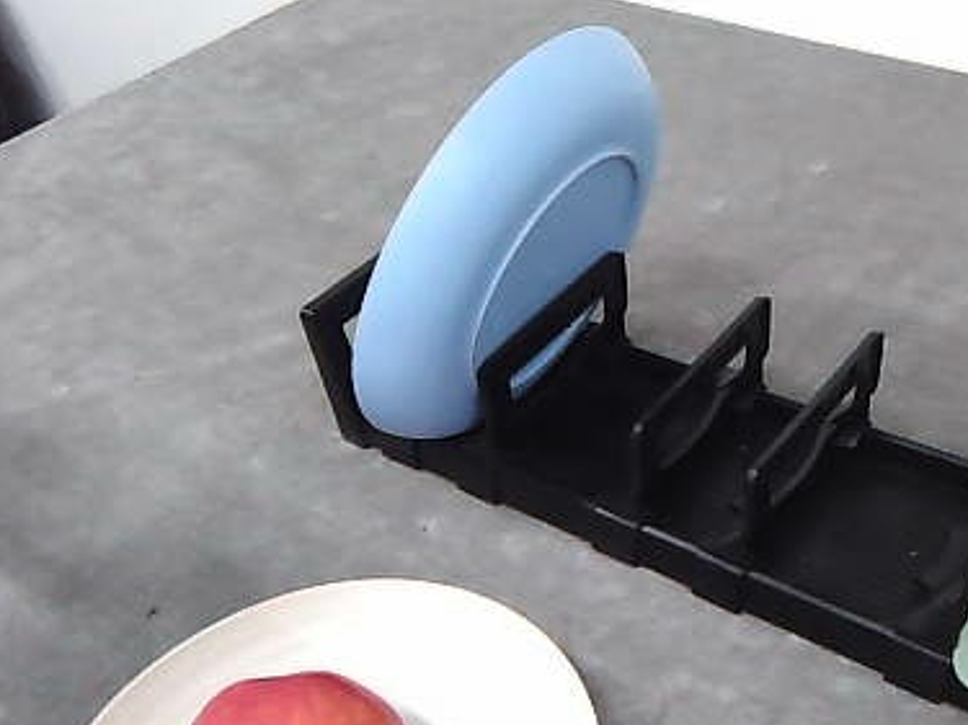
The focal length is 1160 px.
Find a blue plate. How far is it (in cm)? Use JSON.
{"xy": [533, 189], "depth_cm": 44.6}
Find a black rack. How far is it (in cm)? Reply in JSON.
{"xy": [853, 535], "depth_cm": 50.2}
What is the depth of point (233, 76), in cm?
90.7
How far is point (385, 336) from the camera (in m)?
0.451
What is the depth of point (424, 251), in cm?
43.0
